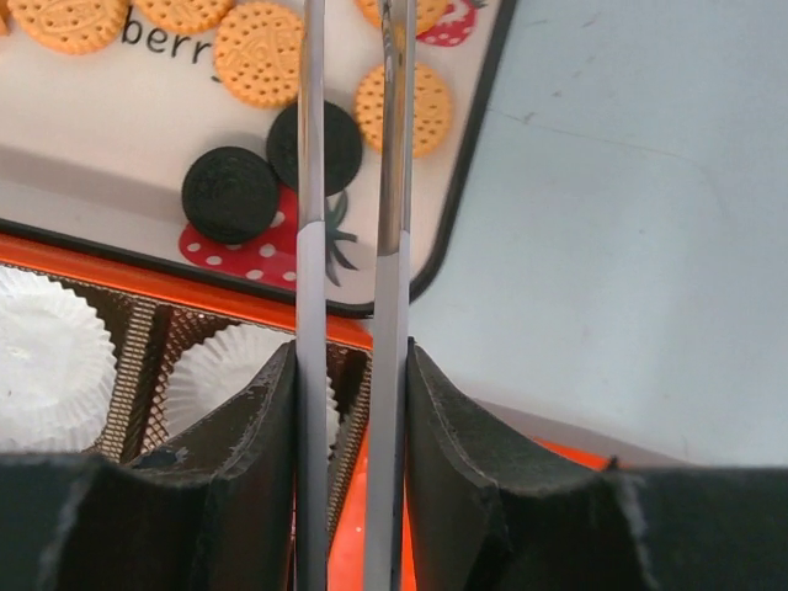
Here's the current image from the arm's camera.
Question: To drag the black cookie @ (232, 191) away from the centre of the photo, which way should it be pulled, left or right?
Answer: left

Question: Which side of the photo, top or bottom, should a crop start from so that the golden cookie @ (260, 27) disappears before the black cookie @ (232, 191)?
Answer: top

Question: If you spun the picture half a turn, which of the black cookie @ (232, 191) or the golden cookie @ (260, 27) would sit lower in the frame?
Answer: the golden cookie

